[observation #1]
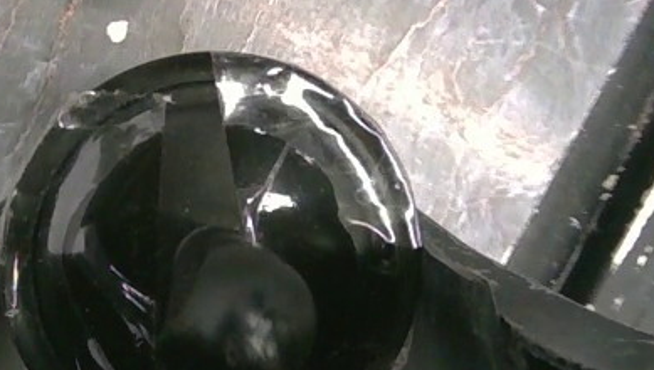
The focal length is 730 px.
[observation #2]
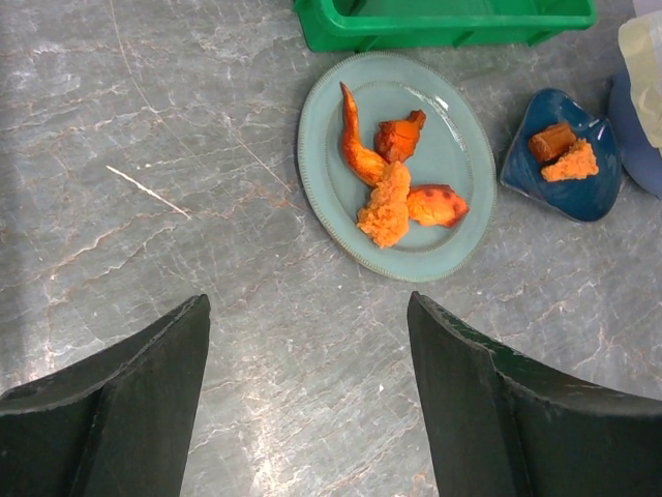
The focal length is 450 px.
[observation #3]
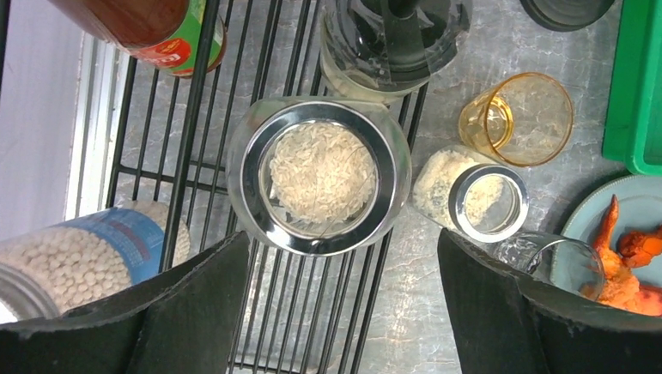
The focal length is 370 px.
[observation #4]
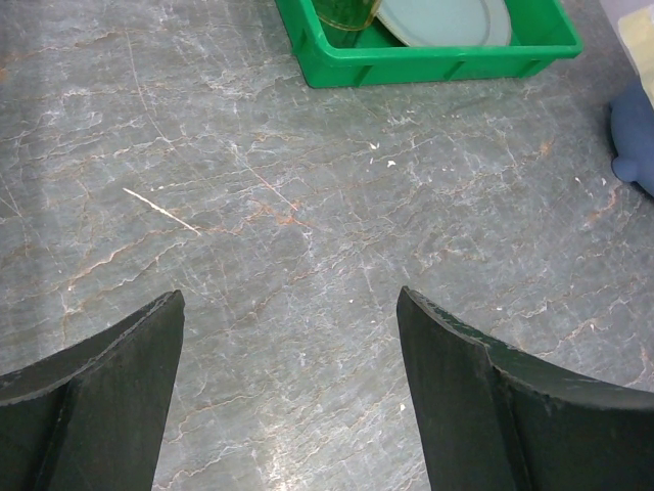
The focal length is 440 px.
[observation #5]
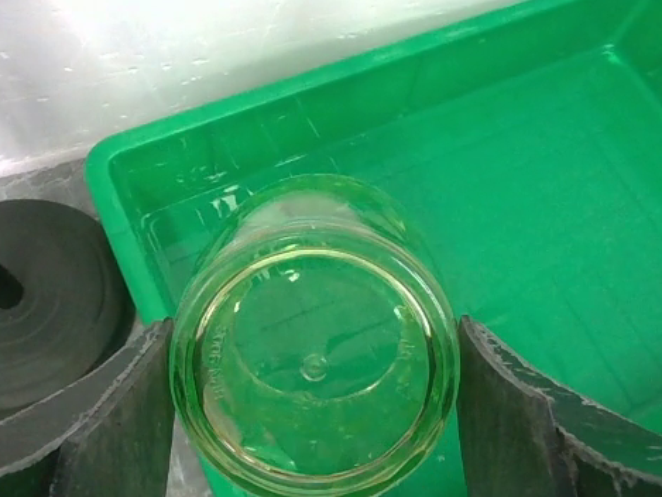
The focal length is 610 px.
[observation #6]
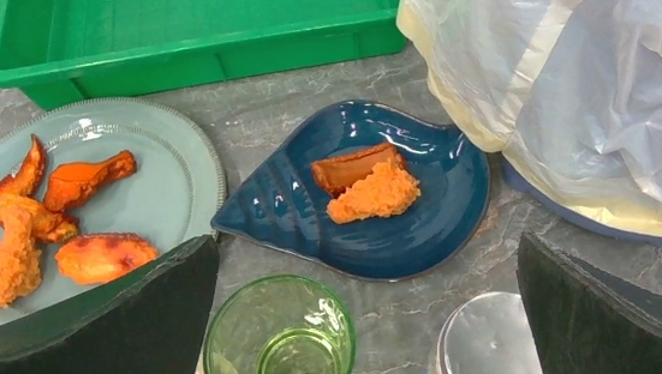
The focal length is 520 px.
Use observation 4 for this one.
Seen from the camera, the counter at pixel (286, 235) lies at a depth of 37.9 centimetres.
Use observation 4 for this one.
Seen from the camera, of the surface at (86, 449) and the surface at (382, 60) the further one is the surface at (382, 60).
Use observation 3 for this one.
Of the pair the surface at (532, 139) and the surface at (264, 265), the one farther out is the surface at (264, 265).
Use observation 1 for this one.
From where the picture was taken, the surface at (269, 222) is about 10.4 centimetres away.
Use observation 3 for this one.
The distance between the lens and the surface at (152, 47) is 17.6 centimetres.
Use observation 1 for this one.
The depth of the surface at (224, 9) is 22.4 centimetres.
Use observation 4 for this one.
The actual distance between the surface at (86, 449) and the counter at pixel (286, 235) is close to 30.7 centimetres.
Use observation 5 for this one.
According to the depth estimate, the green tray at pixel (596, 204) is 37.4 centimetres from the camera.
